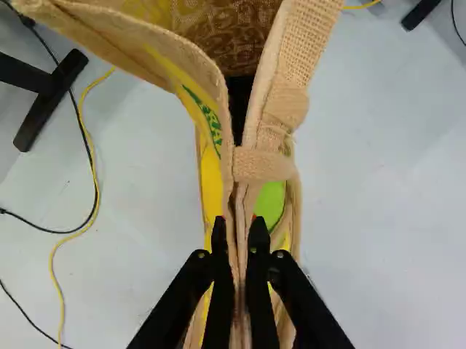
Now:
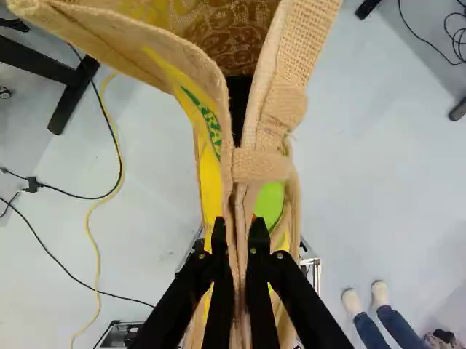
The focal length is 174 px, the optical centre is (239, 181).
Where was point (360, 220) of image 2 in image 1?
[402, 279]
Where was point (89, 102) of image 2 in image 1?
[65, 115]
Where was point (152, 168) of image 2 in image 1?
[135, 199]
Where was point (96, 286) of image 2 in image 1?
[60, 338]
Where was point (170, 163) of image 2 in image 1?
[159, 194]
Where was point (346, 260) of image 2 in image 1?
[381, 330]
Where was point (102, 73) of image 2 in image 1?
[83, 80]
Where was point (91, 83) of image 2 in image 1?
[68, 92]
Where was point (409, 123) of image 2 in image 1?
[465, 158]
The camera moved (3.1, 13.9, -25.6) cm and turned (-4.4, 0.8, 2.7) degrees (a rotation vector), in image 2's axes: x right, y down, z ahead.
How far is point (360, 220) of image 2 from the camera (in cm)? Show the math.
In image 1: (402, 279)
Lens distortion: too large to triangulate
Estimated depth ≈ 120.1 cm
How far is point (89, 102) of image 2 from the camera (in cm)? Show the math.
In image 1: (65, 115)
Lens distortion: too large to triangulate
Estimated depth ≈ 106.7 cm
